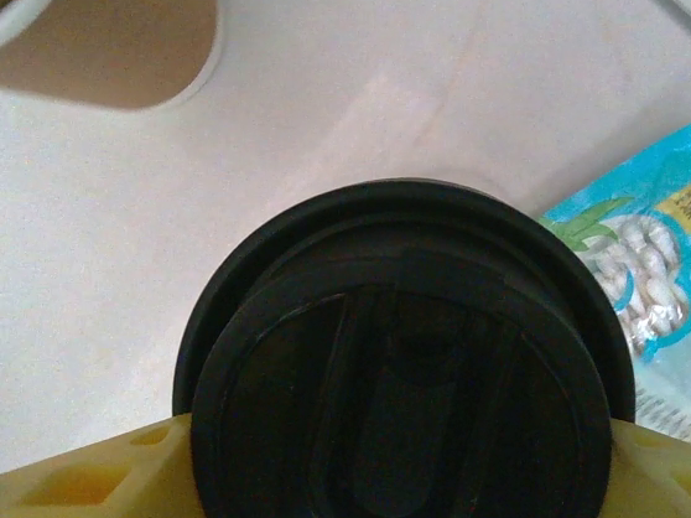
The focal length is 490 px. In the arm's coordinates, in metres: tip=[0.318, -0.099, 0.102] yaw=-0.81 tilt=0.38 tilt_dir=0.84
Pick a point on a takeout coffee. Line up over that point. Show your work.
Takeout coffee: pixel (403, 394)
Going straight down, the gripper lands at: (400, 442)
Offset right in the picture ≈ 0.001 m
Offset up in the picture ≈ 0.016 m
Picture right, in the arm's axes = (cos(yaw), sin(yaw)) = (cos(-0.81), sin(-0.81)) = (0.689, -0.724)
Picture up, in the arm's axes = (-sin(yaw), cos(yaw)) = (0.724, 0.689)
Move = offset right · picture right + offset up · picture up = 0.001 · (0.689, -0.724) + 0.016 · (0.724, 0.689) = (0.012, 0.010) m
New position = tip + move = (0.318, -0.099) + (0.012, 0.010) = (0.330, -0.089) m
Length of the move = √(0.012² + 0.010²) = 0.016 m
Lined up before the move (within 0.02 m)? 0.016 < 0.02, so yes
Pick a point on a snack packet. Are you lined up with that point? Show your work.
Snack packet: pixel (675, 283)
Going straight down, the gripper lands at: (400, 442)
Offset right in the picture ≈ 0.090 m
Offset up in the picture ≈ 0.023 m
Picture right, in the arm's axes = (cos(yaw), sin(yaw)) = (cos(-0.81), sin(-0.81)) = (0.689, -0.724)
Picture up, in the arm's axes = (-sin(yaw), cos(yaw)) = (0.724, 0.689)
Move = offset right · picture right + offset up · picture up = 0.090 · (0.689, -0.724) + 0.023 · (0.724, 0.689) = (0.079, -0.049) m
New position = tip + move = (0.318, -0.099) + (0.079, -0.049) = (0.397, -0.148) m
Length of the move = √(0.079² + (-0.049)²) = 0.093 m
Lined up (within 0.02 m)? 0.093 ≥ 0.02, so no
